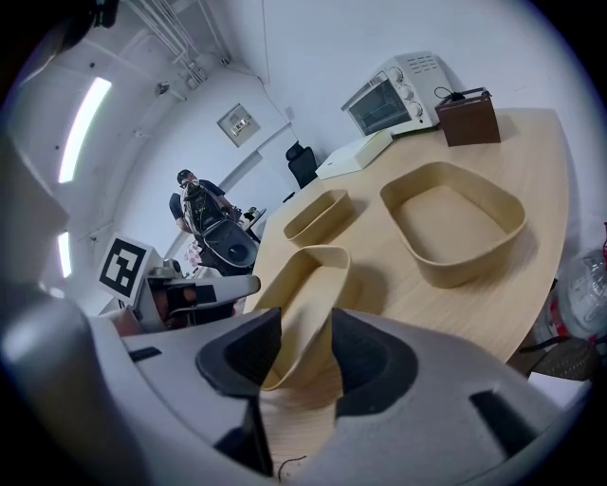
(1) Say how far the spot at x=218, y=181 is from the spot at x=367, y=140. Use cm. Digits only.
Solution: 238.3
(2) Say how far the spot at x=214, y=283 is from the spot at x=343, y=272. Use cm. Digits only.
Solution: 16.3
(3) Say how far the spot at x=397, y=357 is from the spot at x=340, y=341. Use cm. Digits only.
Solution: 5.0
